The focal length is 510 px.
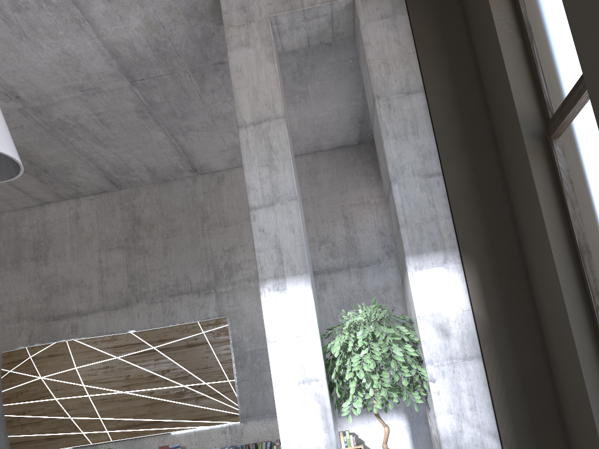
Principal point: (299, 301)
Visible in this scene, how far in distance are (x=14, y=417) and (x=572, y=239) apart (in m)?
7.46

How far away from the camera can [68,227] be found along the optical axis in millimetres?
8042

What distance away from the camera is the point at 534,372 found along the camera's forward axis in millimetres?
3663

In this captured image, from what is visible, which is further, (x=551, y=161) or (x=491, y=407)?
(x=491, y=407)

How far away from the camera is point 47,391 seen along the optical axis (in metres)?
7.29

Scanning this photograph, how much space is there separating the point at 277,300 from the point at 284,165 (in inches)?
43.8

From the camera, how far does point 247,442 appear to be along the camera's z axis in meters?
7.17

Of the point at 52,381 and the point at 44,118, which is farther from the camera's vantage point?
the point at 52,381

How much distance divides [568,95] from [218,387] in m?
5.63

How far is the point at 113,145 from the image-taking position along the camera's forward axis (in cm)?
677

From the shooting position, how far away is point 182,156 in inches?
288

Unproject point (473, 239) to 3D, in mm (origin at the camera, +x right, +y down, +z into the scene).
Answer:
(1315, -467, 3877)

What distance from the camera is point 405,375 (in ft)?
12.2

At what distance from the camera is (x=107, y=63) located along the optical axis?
5.23m

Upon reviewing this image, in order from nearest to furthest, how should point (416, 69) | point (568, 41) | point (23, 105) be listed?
point (568, 41), point (416, 69), point (23, 105)

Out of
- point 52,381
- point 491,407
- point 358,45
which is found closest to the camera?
point 491,407

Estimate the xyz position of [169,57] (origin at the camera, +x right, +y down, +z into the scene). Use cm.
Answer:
(-134, -252, 527)

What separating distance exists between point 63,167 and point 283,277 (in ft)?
15.6

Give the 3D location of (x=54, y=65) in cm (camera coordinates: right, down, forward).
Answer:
(-246, -237, 515)

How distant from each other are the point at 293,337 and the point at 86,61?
11.9 feet

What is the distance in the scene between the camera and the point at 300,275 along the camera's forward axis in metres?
3.99

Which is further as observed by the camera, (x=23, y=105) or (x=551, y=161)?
(x=23, y=105)

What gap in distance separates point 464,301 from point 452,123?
144 centimetres
